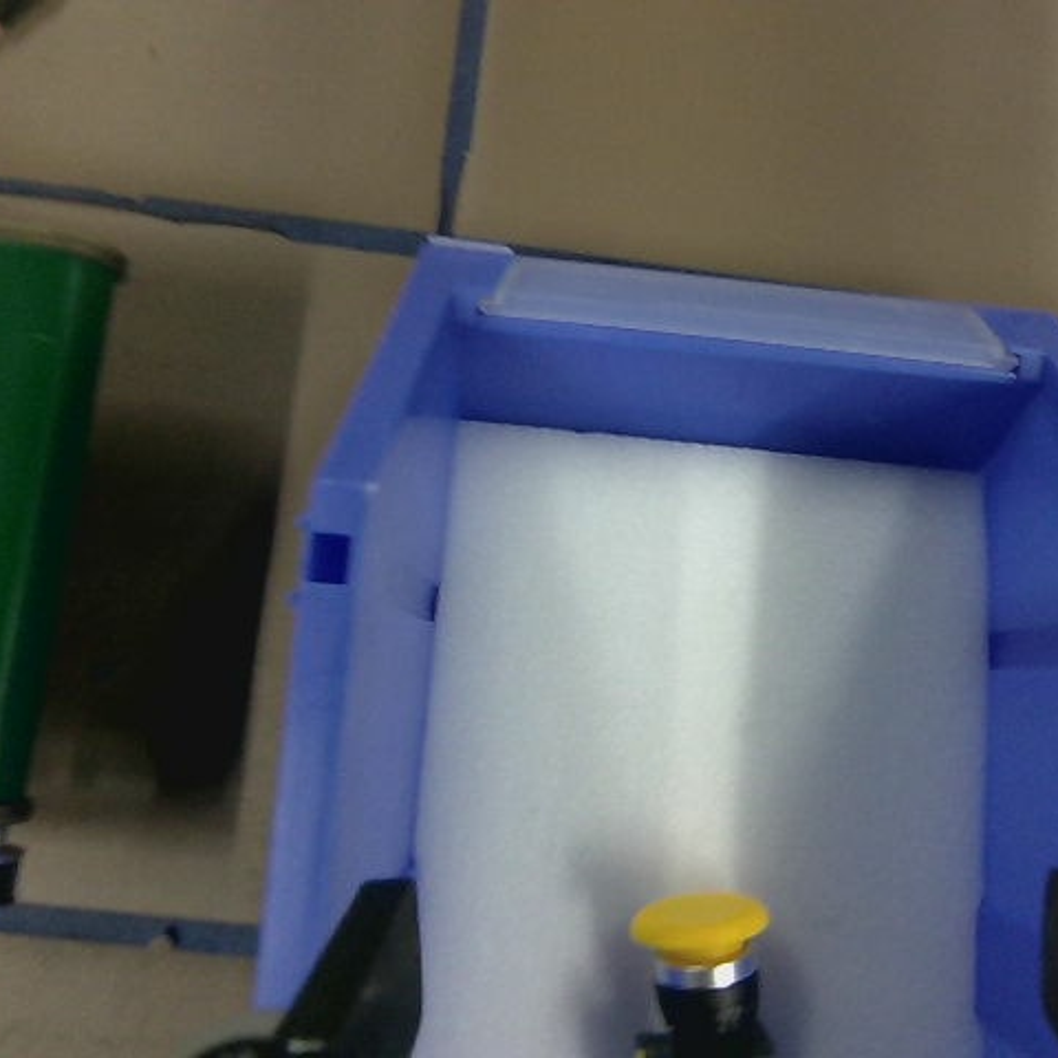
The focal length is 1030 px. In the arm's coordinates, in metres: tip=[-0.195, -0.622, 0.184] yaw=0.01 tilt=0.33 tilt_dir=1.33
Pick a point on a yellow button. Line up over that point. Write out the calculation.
Yellow button: at (702, 926)
Going straight down, the gripper lands at: (651, 826)
Error right in the image ~ 0.012 m
Error up in the image ~ -0.025 m
Image right, in the arm's axes = (cos(yaw), sin(yaw)) = (cos(0.01), sin(0.01)) = (1.000, 0.010)
Image up, in the arm's axes = (-sin(yaw), cos(yaw)) = (-0.010, 1.000)
Move = error right * image right + error up * image up = 0.012 * (1.000, 0.010) + (-0.025) * (-0.010, 1.000) = (0.012, -0.025) m
New position = tip + move = (-0.195, -0.622) + (0.012, -0.025) = (-0.183, -0.647) m
Length of the move = sqrt(0.012**2 + (-0.025)**2) = 0.028 m
Lined up before moving (within 0.02 m)? 0.028 >= 0.02, so no
